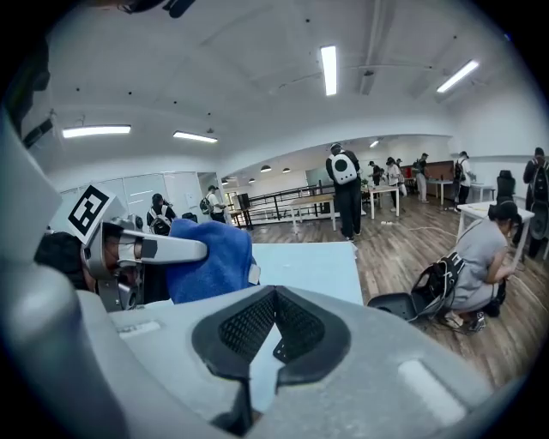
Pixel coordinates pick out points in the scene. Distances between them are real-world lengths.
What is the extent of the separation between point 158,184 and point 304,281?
403.9 cm

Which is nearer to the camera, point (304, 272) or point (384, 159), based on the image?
point (304, 272)

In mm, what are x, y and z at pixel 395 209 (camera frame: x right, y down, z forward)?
(3490, -345, 3021)

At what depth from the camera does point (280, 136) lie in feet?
11.17

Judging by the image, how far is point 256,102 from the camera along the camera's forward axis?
2.72 metres

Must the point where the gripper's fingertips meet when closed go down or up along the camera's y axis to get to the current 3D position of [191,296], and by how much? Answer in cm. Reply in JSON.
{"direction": "down", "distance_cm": 3.5}

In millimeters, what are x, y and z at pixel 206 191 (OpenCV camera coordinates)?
(-2604, -1103, 4398)

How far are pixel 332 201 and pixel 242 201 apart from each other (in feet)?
8.02

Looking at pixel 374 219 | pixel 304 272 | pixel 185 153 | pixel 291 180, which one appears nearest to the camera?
pixel 304 272

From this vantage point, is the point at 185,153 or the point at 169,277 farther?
the point at 185,153

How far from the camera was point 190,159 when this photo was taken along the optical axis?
11.401 ft

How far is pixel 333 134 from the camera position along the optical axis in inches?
115.74

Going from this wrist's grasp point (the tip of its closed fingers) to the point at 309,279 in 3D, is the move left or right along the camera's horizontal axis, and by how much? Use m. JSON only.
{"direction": "right", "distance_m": 0.139}

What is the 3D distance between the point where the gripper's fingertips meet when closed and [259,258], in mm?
669

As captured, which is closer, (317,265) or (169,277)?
(169,277)

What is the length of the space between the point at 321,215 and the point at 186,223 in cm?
392.0

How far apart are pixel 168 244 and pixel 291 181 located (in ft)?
18.42

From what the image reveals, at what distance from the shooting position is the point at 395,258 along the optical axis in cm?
134.7

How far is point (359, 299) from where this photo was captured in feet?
1.09

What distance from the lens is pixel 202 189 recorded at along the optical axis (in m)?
4.27

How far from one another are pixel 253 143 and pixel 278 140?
0.84m

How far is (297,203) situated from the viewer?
2.81 meters

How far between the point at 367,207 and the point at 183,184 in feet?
19.37

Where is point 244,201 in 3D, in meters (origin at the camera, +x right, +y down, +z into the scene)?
(-0.954, -0.586, 3.816)

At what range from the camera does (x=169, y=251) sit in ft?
0.38

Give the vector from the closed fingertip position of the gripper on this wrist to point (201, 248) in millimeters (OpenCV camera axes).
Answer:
(-85, -20, 36)

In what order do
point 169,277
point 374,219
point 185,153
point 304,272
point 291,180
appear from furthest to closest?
point 291,180 → point 185,153 → point 374,219 → point 304,272 → point 169,277
